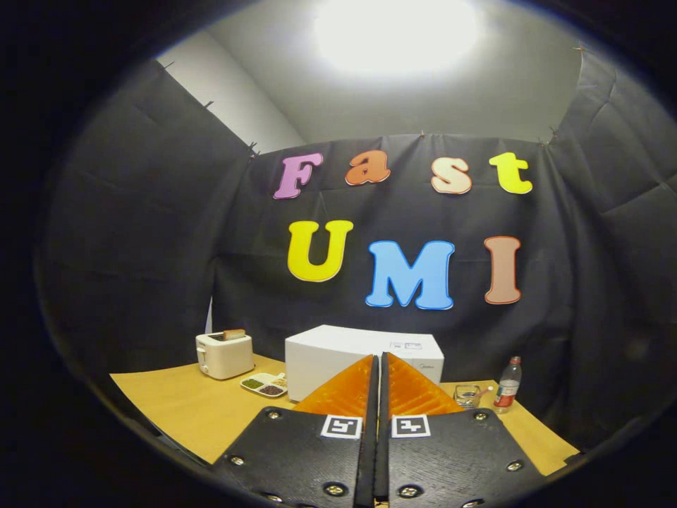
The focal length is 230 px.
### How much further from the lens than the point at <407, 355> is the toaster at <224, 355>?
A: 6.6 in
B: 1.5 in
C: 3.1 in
A

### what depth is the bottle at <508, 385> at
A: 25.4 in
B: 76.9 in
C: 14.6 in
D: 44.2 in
C

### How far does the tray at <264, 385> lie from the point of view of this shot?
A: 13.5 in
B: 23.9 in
B

